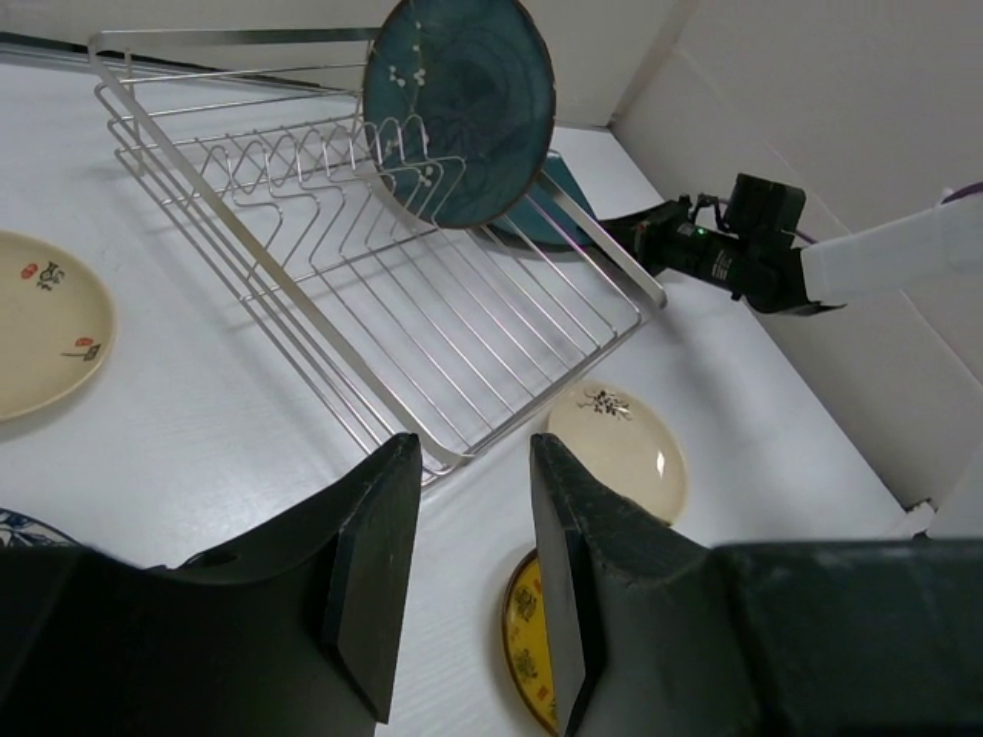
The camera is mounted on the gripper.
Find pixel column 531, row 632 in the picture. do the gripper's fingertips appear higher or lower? The gripper's fingertips are higher in the picture.
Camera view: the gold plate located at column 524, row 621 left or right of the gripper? Looks like right.
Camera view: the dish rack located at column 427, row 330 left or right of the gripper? Looks like left.
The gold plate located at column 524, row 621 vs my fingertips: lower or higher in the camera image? In the camera image, the gold plate located at column 524, row 621 appears lower than the fingertips.
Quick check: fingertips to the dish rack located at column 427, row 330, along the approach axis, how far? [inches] Something like 11.6 in.
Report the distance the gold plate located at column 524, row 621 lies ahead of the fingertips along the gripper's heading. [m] About 0.049 m, forward only.
